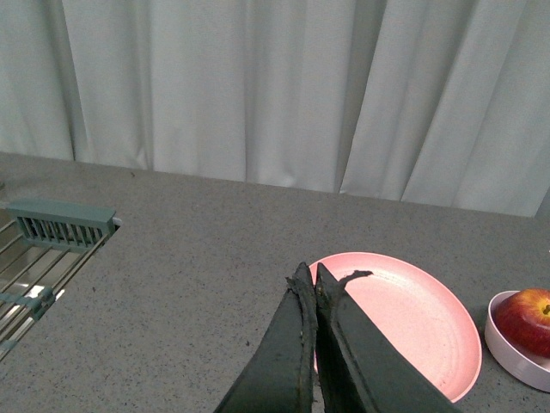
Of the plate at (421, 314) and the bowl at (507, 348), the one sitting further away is the plate.
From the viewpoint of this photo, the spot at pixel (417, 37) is 0.541 meters away.
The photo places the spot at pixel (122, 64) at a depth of 0.639 meters.
